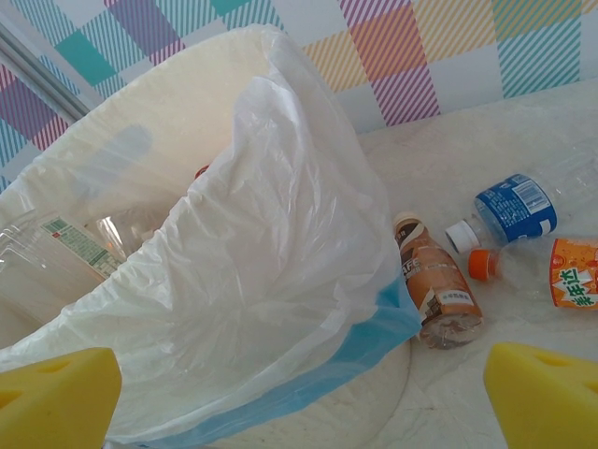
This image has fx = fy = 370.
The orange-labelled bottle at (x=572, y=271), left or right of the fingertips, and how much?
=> 21.7 cm to the right
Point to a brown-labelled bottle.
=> (x=437, y=290)
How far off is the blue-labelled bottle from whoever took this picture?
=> 33.8 cm
